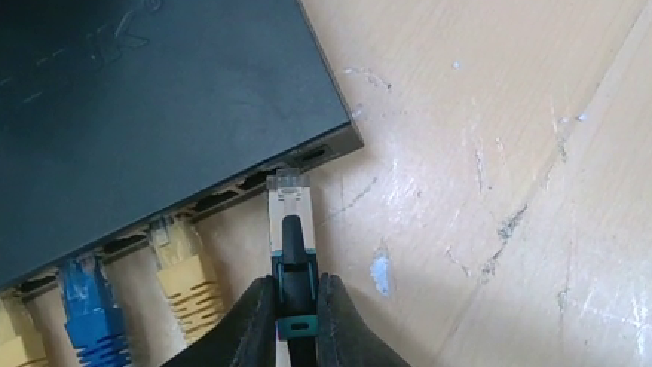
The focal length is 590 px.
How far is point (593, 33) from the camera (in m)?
0.156
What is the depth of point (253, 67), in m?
0.148
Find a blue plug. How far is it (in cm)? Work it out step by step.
Location: (94, 315)
Endpoints: (68, 336), (122, 315)
Apparent span = sqrt((122 - 68)**2 + (336 - 315)**2) = 58 px
True span ~ 1.5 cm
Depth = focal length * true span / apparent span = 590 * 1.5 / 58 = 15.3 cm
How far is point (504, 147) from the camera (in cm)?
15.7
